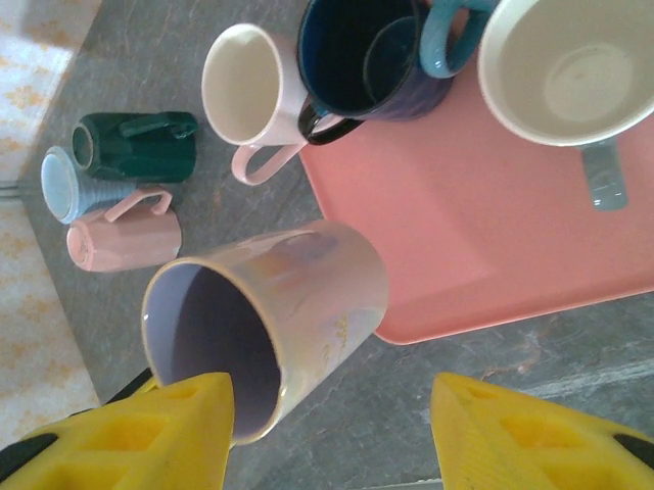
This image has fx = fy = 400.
**Does pushing the gripper 26 inches ahead make its fingertips overshoot the dark blue mug near column 362, row 71? Yes or no?**
yes

**Which side of the frame must the white mug near column 252, row 89 be shifted toward so it is in line with the gripper?**
right

**The dark blue mug near column 362, row 71 is the destination. Which way should the small pink mug near column 126, row 237 be pushed: left or right?**
right

